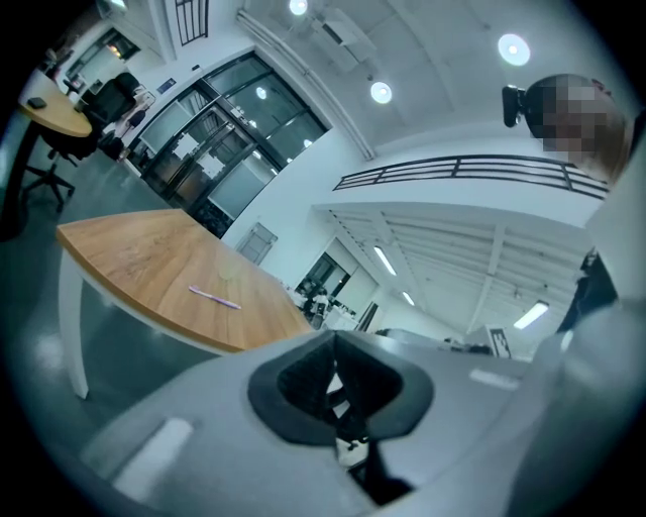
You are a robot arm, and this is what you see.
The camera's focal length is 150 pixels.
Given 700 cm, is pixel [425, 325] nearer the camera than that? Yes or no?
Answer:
Yes.
